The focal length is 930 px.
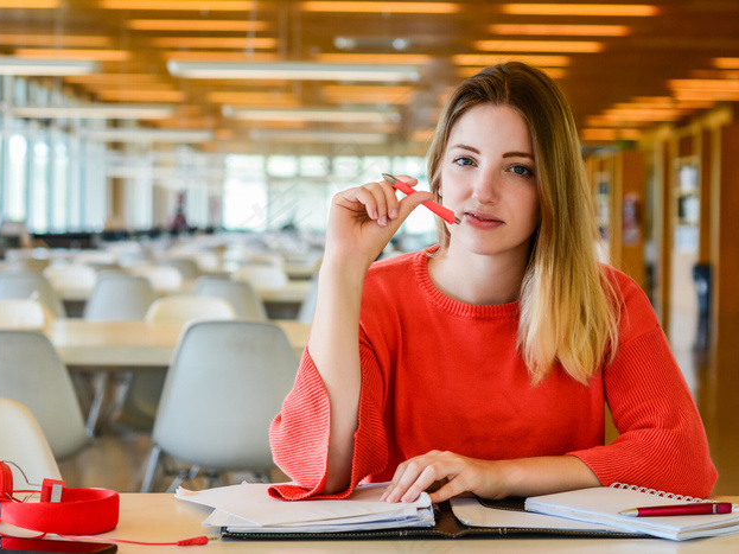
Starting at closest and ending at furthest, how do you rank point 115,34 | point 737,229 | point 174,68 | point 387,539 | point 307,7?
1. point 387,539
2. point 174,68
3. point 307,7
4. point 115,34
5. point 737,229

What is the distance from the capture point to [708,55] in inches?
359

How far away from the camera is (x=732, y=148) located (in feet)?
38.3

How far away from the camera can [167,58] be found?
10.8 metres

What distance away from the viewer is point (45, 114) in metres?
9.50

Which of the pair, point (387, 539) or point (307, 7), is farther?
point (307, 7)

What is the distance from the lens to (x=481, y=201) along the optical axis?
1317 mm

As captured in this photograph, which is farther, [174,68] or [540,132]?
[174,68]

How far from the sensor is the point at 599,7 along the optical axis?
25.0 ft

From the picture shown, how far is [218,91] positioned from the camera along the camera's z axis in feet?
47.8

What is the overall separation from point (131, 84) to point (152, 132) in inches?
103

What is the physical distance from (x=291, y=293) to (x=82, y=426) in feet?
8.10

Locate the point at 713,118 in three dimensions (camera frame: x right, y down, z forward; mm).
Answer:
(4784, -2211, 12849)

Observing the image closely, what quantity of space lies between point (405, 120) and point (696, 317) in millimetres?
7456

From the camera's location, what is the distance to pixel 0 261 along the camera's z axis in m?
7.10

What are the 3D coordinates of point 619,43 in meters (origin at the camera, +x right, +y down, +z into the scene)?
(2.40, -2.24, 8.87)

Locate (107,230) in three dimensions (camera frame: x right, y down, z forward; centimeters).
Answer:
(-404, -71, 1441)

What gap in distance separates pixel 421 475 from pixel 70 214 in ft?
52.5

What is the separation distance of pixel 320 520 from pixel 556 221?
57 centimetres

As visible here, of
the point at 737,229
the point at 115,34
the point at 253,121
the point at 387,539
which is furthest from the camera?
the point at 253,121

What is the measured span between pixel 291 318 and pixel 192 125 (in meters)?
14.5

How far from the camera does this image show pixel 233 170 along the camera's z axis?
2475 centimetres

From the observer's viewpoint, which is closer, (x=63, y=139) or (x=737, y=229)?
(x=737, y=229)
